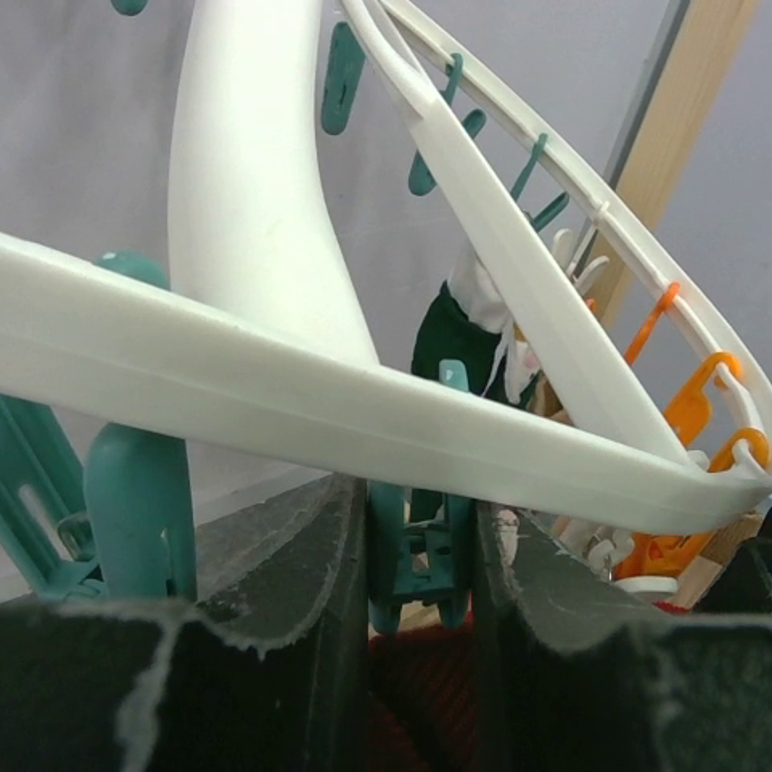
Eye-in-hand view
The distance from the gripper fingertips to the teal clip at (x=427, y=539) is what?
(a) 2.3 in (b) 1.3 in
b
